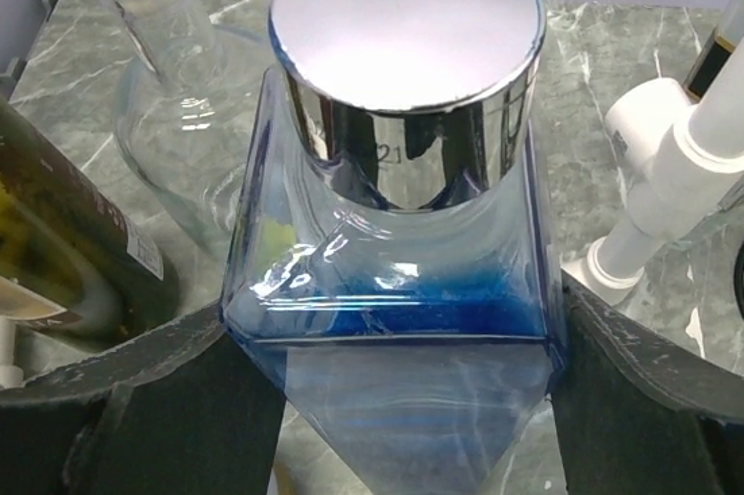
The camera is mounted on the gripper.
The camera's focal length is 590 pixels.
Which side of the cap at column 408, row 22 is the inner side, facing the bottle at column 6, row 232, in the image, right or left? Answer: left
For a loop over y counting down from height-1 in top-left-origin pixel coordinates, which is reached first, the cap at column 408, row 22 or the bottle at column 6, row 232? Answer: the bottle
If this were one lens of a stereo pair, which would show the larger disparity between left and right images: the cap at column 408, row 22 or the bottle at column 6, row 232? Answer: the cap
Treating the picture as a map oriented with north at the top, which is further south: the cap at column 408, row 22 or the bottle at column 6, row 232? Answer: the bottle
In image coordinates where x increases rightward, what sign, negative or positive, does the horizontal displacement from the bottle at column 6, row 232 to the cap at column 408, row 22 have? Answer: positive
